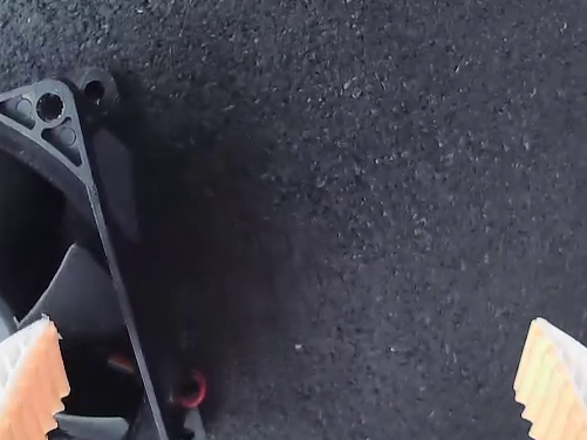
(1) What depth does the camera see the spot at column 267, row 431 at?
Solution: 6.1 inches
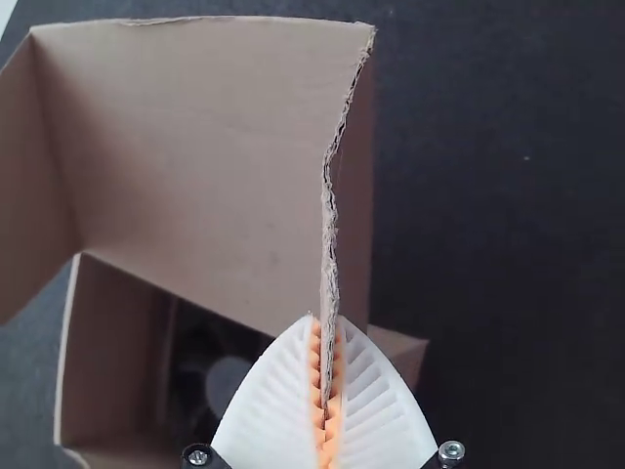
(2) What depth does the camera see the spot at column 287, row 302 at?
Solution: 8.3 inches
